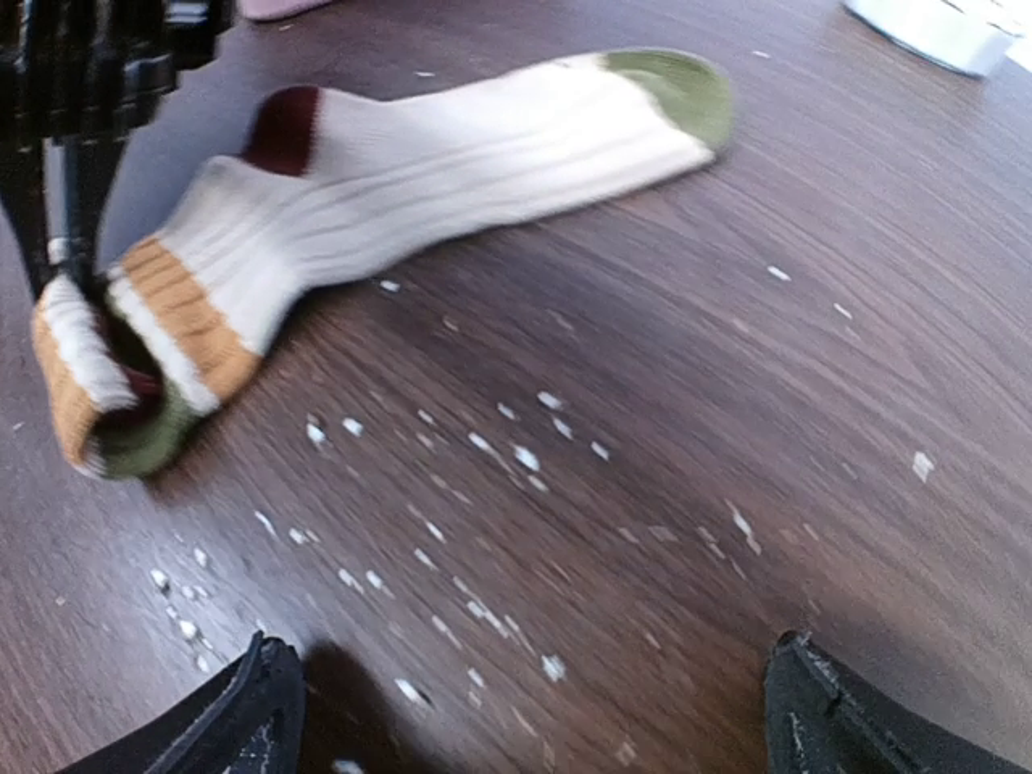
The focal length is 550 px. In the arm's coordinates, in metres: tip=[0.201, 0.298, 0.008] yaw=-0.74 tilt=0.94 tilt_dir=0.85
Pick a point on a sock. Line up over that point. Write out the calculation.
Sock: at (345, 184)
Going straight down, the gripper lands at: (533, 676)
Offset right in the image ≈ -0.052 m
Offset up in the image ≈ 0.128 m
Image right, in the arm's axes = (cos(yaw), sin(yaw)) = (cos(-0.74), sin(-0.74)) = (0.738, -0.674)
Image up, in the arm's axes = (-sin(yaw), cos(yaw)) = (0.674, 0.738)
Move = offset right × image right + offset up × image up = -0.052 × (0.738, -0.674) + 0.128 × (0.674, 0.738) = (0.048, 0.130) m
New position = tip + move = (0.201, 0.298) + (0.048, 0.130) = (0.249, 0.428) m
Distance to move = √(0.048² + 0.130²) = 0.139 m
Lined up before the move (within 0.02 m)? 0.139 ≥ 0.02, so no
